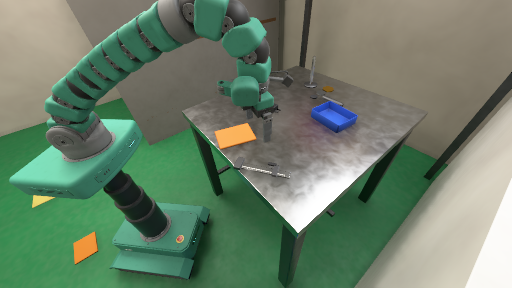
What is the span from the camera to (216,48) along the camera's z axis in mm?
2152

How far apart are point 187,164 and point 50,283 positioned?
3.938 ft

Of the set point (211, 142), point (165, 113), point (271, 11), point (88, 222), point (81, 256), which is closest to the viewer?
point (211, 142)

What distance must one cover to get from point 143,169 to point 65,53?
2.036 meters

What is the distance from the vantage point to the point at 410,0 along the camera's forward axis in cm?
152.4

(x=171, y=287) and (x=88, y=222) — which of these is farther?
(x=88, y=222)

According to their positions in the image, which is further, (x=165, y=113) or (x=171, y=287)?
(x=165, y=113)

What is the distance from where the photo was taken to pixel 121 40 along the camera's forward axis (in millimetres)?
442

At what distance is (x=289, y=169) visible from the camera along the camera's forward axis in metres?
0.791

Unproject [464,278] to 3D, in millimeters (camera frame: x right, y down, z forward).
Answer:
(257, 166, 240)

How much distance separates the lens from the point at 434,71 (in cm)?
160.1

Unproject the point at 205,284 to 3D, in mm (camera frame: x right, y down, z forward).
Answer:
(-320, 889, 1230)

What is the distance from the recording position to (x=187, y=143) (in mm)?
2246

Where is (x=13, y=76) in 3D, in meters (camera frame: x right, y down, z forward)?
(-2.943, -0.819, 2.359)

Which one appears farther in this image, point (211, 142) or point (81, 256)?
point (81, 256)

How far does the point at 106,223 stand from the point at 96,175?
1196 mm

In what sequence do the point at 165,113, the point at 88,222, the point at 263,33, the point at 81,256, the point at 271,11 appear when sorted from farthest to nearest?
the point at 271,11 > the point at 165,113 > the point at 88,222 > the point at 81,256 > the point at 263,33

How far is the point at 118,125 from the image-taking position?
873mm

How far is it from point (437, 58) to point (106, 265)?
2.917m

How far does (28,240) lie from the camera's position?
150.0 centimetres

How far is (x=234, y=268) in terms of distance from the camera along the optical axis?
4.221 ft

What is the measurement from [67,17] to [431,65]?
3946mm

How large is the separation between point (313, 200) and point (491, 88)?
175.9 centimetres
